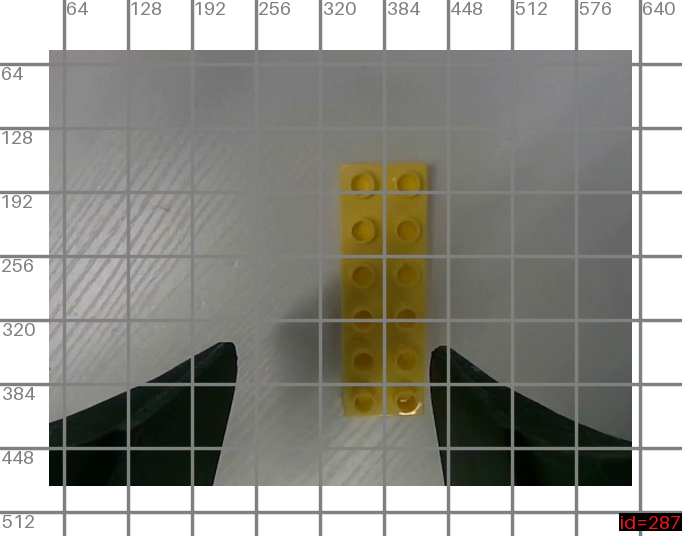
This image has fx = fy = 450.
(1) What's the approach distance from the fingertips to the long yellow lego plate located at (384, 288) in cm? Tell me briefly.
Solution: Approx. 2.8 centimeters.
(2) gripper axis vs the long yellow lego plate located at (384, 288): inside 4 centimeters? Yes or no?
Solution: yes
